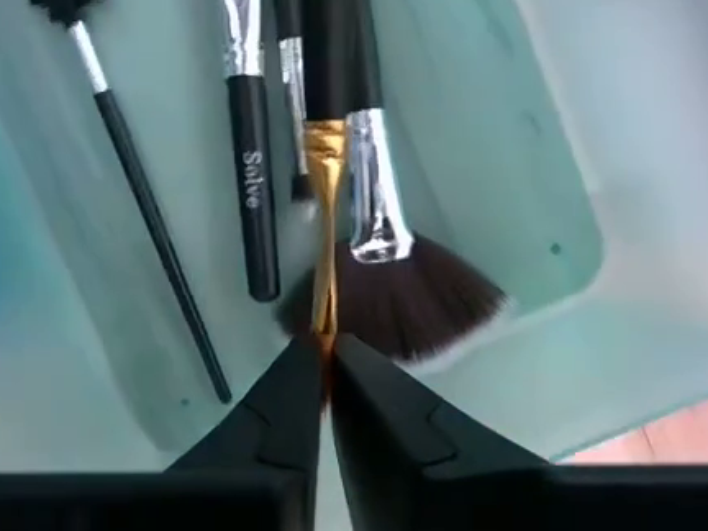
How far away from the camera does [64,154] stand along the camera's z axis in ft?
0.52

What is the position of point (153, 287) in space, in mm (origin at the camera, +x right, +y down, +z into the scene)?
(-65, 7, 164)

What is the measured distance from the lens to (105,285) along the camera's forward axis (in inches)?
6.37

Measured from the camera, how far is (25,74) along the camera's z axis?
153mm

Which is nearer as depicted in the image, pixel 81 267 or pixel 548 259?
pixel 81 267

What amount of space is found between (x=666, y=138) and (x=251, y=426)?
0.18 meters

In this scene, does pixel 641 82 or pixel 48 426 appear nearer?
pixel 48 426

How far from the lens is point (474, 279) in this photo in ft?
0.56

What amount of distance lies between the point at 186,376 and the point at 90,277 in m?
0.04

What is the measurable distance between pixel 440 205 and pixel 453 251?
0.02 metres

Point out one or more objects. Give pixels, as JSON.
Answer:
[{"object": "gold ferrule", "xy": [320, 315]}]

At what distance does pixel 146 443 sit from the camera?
0.17 meters

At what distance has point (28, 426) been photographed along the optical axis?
161 mm

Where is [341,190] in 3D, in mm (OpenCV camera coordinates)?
(-4, -23, 167)

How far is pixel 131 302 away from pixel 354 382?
0.11 meters

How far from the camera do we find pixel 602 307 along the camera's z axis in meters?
0.19

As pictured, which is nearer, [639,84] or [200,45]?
[200,45]

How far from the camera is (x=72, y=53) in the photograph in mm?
156
